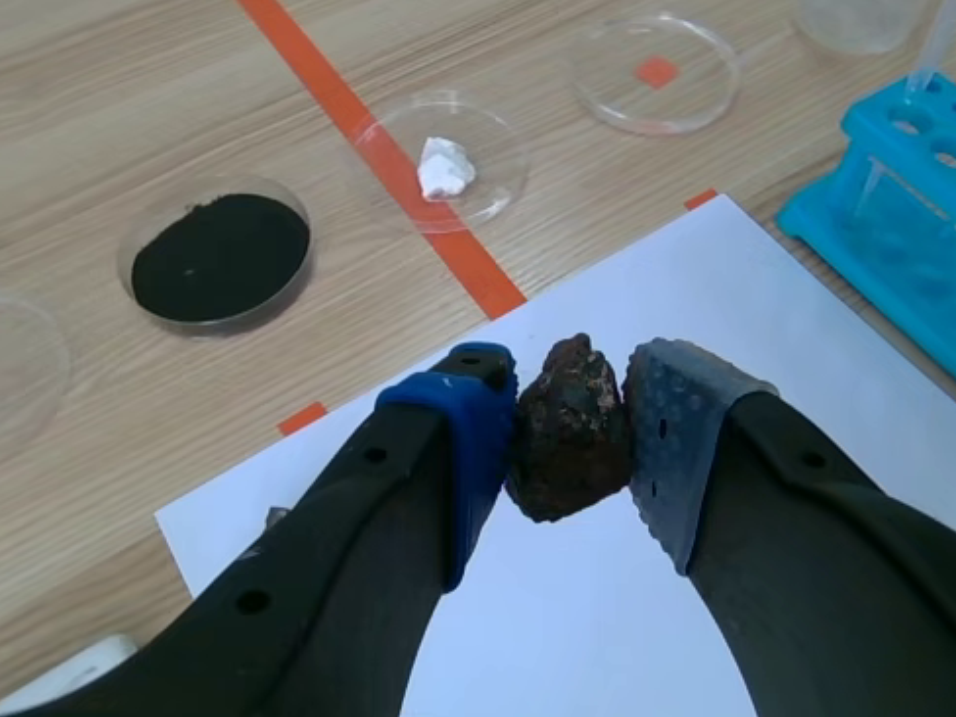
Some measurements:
**width of the dark brown mineral (centimeters)? Reply in plain English.**
The span of the dark brown mineral from edge to edge is 2.0 cm.

**Can you tell how far the white sheet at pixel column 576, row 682 is from the camera (centimeters)? Reply in plain English.**
The white sheet is at a depth of 26.7 cm.

**What length does the dark brown mineral have (centimeters)? Reply in plain English.**
A ruler laid along the dark brown mineral would read about 3.0 cm.

**The dark brown mineral at pixel column 571, row 428 from the white sheet at pixel column 576, row 682, distance (centimeters)? Reply in plain English.**
A string stretched from the dark brown mineral at pixel column 571, row 428 to the white sheet at pixel column 576, row 682 would measure 17.1 cm.

